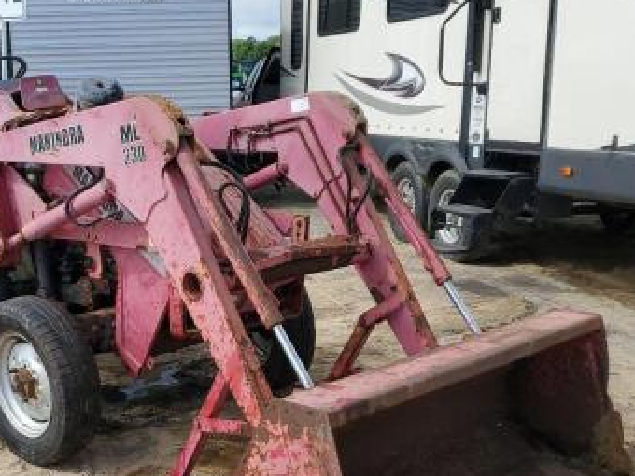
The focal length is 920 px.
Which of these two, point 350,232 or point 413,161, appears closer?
point 350,232

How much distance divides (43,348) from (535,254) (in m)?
5.99

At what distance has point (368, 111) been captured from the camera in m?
9.73

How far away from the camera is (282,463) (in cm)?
256

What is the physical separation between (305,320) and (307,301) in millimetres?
93

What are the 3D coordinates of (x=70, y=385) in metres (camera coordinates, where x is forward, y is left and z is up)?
(3.38, 0.93, -0.56)

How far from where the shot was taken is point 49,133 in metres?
3.61

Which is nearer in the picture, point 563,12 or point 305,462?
point 305,462

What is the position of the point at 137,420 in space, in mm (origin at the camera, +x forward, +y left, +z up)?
(4164, 837, -849)

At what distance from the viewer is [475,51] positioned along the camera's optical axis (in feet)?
25.6

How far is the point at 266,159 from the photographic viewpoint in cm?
464

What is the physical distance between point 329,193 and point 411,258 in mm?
4587

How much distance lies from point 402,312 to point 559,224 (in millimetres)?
6710

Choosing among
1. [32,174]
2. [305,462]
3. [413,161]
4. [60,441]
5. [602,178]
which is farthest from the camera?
[413,161]

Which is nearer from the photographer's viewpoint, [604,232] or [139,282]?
[139,282]

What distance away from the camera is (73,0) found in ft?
35.0

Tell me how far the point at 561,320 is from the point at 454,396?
49 cm

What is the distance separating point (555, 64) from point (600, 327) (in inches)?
146

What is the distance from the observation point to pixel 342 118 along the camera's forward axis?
12.6 ft

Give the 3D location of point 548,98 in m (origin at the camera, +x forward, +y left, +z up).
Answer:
(6.88, -1.65, 1.00)

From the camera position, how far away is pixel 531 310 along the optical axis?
6505mm

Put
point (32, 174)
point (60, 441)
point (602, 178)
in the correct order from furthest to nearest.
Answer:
point (602, 178) → point (32, 174) → point (60, 441)

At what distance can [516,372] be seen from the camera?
360 centimetres
